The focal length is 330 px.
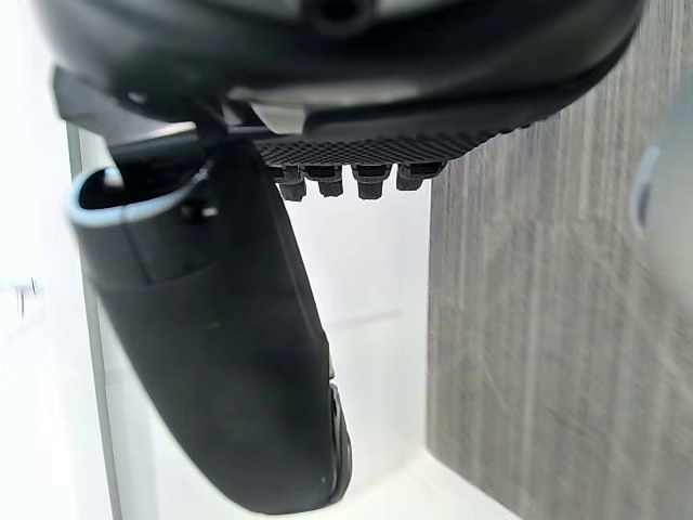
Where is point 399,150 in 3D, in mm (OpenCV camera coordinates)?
(11, -27, 79)

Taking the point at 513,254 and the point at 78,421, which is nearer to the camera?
the point at 78,421

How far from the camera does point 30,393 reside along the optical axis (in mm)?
401

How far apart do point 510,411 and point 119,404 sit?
29.73 inches

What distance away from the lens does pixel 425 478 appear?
2.751 feet

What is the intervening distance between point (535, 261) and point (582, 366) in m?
0.214

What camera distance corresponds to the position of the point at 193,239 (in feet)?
0.153

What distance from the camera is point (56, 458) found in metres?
0.420

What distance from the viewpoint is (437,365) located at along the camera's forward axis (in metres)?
0.892

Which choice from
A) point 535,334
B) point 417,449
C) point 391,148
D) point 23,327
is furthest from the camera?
point 417,449

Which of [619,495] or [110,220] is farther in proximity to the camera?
[619,495]

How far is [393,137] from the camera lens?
64 mm

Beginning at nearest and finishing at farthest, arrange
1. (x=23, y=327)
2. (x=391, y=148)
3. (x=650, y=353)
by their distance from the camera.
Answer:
(x=391, y=148) < (x=23, y=327) < (x=650, y=353)

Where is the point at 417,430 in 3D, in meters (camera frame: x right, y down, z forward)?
(0.180, 0.470, 0.916)

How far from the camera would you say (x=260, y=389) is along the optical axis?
56mm

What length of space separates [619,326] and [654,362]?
7.0 centimetres

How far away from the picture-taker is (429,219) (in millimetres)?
869

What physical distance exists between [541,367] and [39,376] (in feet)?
2.725

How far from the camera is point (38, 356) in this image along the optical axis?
0.401 m

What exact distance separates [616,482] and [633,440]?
9.3cm

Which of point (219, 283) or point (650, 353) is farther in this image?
point (650, 353)

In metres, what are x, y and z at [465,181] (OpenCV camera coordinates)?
(0.270, -0.196, 0.789)

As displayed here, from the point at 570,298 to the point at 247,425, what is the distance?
71.4cm
